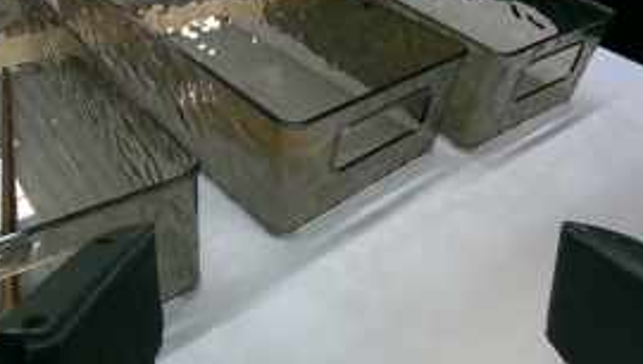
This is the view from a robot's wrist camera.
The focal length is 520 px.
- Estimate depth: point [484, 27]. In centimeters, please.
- ~50 centimetres
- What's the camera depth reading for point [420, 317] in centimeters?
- ~26 centimetres
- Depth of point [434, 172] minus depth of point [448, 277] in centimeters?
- ~7 centimetres
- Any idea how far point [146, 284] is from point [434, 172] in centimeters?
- ~29 centimetres
